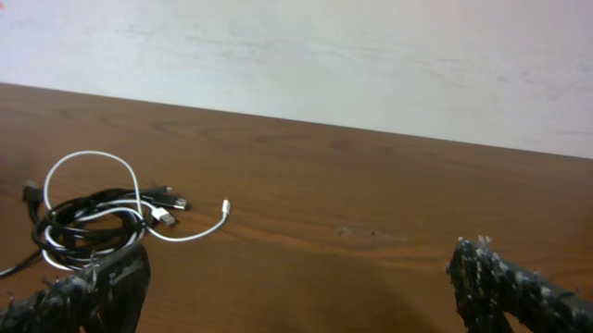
The distance between the lens and the spot at x=254, y=162 is 0.471 meters.
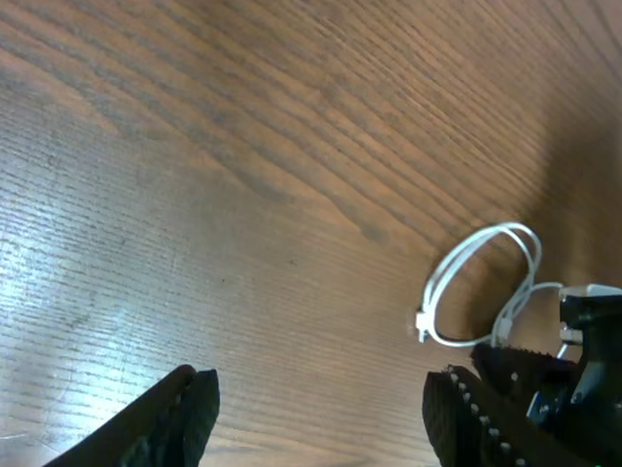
The distance between the lens and the spot at x=487, y=228 is 0.342 meters.
